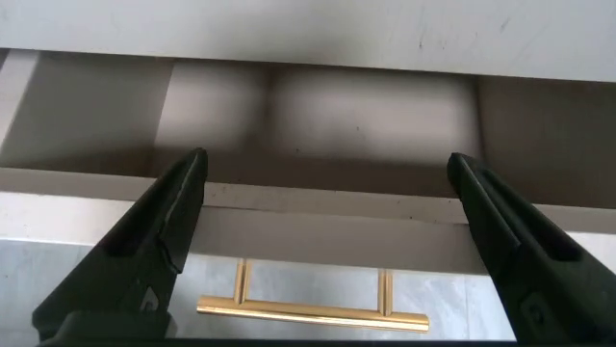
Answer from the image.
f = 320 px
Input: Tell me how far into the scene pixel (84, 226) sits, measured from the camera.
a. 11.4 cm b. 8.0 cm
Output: a.
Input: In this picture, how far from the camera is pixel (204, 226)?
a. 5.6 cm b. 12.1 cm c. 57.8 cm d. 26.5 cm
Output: b.
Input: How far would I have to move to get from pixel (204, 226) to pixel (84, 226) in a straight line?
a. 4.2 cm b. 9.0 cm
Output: a.
